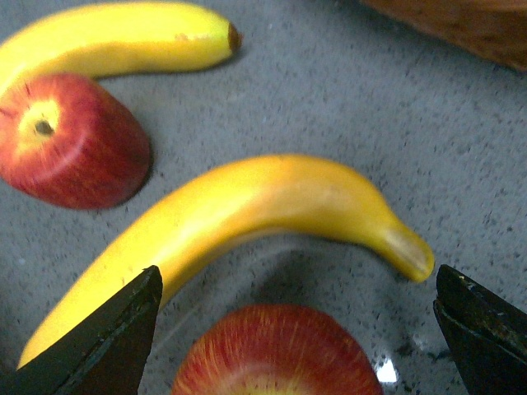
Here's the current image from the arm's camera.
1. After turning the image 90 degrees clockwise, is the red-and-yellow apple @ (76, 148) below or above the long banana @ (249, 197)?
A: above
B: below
A: above
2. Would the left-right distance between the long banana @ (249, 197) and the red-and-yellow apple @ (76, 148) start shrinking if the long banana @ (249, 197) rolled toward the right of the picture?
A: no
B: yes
A: no
